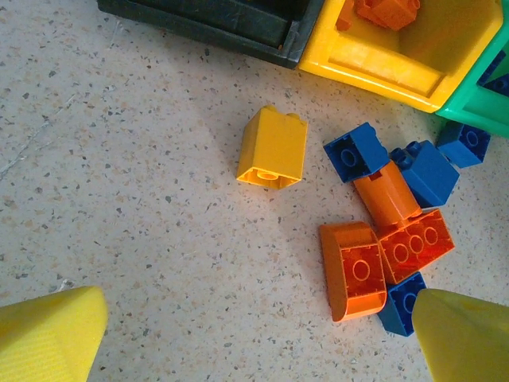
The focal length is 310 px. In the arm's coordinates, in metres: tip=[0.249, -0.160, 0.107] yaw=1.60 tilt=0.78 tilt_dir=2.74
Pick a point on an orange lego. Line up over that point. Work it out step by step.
Orange lego: at (351, 248)
Spot straight below the gripper: (196, 282)
Gap right in the image ≈ 0.093 m
Gap up in the image ≈ 0.020 m
Image right, in the arm's axes = (cos(yaw), sin(yaw)) = (cos(1.60), sin(1.60)) = (-0.029, 1.000)
Image up, in the arm's axes = (-sin(yaw), cos(yaw)) = (-1.000, -0.029)
Move = gap right × image right + gap up × image up = 0.093 × (-0.029, 1.000) + 0.020 × (-1.000, -0.029) = (-0.023, 0.092) m
Target = tip + move = (0.249, -0.160) + (-0.023, 0.092) = (0.226, -0.068) m
Length of the move = √((-0.023)² + 0.092²) = 0.095 m
Lined up to begin with (within 0.02 m)? 0.095 ≥ 0.02, so no
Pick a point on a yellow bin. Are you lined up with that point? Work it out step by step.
Yellow bin: at (414, 65)
Spot straight below the gripper: (196, 282)
Gap right in the image ≈ 0.136 m
Gap up in the image ≈ 0.145 m
Image right, in the arm's axes = (cos(yaw), sin(yaw)) = (cos(1.60), sin(1.60)) = (-0.029, 1.000)
Image up, in the arm's axes = (-sin(yaw), cos(yaw)) = (-1.000, -0.029)
Move = gap right × image right + gap up × image up = 0.136 × (-0.029, 1.000) + 0.145 × (-1.000, -0.029) = (-0.149, 0.132) m
Target = tip + move = (0.249, -0.160) + (-0.149, 0.132) = (0.100, -0.028) m
Length of the move = √((-0.149)² + 0.132²) = 0.199 m
Lined up (within 0.02 m)? 0.199 ≥ 0.02, so no
